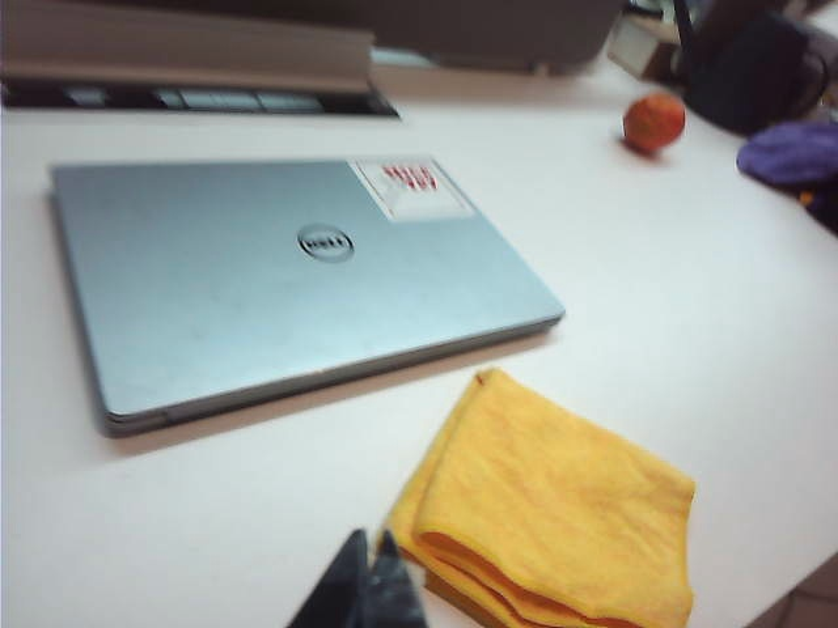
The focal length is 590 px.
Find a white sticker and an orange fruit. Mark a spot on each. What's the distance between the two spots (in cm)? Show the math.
White sticker: pixel (409, 189), depth ≈ 52.5 cm
Orange fruit: pixel (652, 121), depth ≈ 76.4 cm
Gap in the image plane ≈ 33.3 cm
Depth gap = 76.4 - 52.5 = 23.9 cm
Total distance = √(gap in the image plane² + depth gap²) = √(33.3² + 23.9²) = 41.0 cm
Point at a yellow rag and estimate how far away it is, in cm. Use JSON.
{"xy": [540, 520], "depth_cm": 32.7}
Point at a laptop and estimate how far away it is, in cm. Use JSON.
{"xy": [237, 284], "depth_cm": 38.0}
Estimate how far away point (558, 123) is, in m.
0.793
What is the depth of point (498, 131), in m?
0.719
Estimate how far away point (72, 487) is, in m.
0.282
